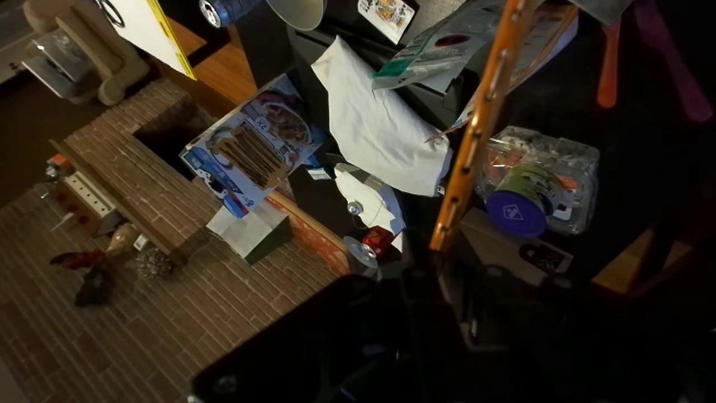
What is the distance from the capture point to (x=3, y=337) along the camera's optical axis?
9.839ft

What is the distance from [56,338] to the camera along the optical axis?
300.1 centimetres

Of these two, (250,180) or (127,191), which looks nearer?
(250,180)

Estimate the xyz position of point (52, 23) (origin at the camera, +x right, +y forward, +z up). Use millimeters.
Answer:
(-2694, 3581, 1577)

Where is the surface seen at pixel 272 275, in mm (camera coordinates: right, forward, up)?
(-698, 3219, -559)

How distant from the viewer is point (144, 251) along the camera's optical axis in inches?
123.81

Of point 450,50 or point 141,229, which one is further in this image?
point 141,229

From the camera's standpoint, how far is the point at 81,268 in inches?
126.68

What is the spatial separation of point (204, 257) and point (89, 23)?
7.538ft

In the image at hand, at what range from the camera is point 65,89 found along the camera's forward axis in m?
3.786

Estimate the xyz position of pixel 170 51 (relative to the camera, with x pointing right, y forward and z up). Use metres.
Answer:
(-1.098, 2.362, 0.880)

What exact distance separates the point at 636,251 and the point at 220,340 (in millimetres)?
2653

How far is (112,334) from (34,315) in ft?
2.099

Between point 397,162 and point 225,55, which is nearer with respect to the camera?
point 397,162

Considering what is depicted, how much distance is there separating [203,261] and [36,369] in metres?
1.310

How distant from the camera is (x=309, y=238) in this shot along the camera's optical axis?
310.3cm

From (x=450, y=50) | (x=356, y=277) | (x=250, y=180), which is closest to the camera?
(x=356, y=277)

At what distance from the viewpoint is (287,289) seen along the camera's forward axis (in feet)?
10.374

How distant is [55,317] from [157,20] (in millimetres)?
2363

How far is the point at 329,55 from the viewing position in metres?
0.745

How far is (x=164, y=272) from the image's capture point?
123.80 inches

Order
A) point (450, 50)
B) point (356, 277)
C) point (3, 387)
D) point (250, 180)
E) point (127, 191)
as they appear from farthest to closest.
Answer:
1. point (127, 191)
2. point (3, 387)
3. point (250, 180)
4. point (450, 50)
5. point (356, 277)

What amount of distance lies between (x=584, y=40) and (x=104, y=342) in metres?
3.504
